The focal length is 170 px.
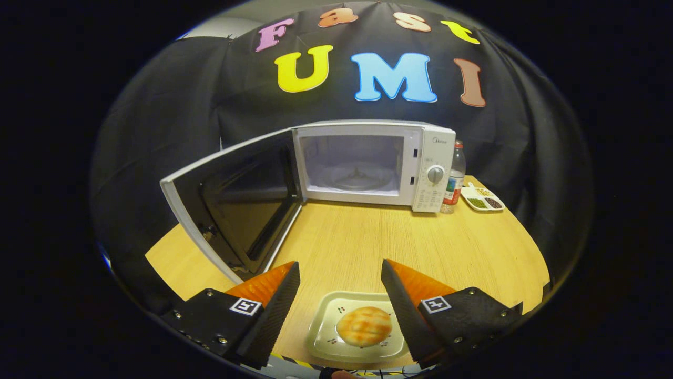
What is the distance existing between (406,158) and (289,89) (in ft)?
2.309

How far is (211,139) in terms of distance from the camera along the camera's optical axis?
758mm

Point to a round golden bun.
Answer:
(364, 326)

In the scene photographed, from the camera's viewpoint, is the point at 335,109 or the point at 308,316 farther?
the point at 335,109

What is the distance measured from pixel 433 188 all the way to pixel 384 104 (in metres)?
0.487

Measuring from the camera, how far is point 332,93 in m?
0.640

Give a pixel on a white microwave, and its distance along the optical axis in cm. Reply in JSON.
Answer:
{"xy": [426, 158], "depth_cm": 32.7}

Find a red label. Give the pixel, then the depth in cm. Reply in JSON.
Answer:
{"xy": [456, 195], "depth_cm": 38.3}

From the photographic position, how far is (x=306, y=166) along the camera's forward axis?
17.86 inches

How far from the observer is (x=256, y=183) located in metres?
0.267

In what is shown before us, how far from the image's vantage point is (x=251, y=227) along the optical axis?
247 mm

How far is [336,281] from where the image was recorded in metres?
0.266

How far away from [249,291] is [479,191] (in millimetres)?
678

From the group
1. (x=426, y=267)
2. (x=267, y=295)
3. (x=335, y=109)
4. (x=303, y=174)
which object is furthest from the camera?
(x=335, y=109)

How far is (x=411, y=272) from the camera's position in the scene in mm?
110

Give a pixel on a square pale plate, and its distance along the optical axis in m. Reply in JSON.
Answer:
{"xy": [328, 320], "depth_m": 0.192}

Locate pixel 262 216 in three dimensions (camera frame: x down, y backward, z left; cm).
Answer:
(4.2, -28.7, 14.4)

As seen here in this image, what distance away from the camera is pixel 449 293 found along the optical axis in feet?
0.239

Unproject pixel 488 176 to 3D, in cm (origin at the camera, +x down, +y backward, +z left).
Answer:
(-10.7, -58.5, -69.0)

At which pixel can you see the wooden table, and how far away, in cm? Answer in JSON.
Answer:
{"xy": [368, 237], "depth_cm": 36.6}

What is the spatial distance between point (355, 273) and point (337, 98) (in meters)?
0.756

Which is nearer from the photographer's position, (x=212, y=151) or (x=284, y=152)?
(x=284, y=152)
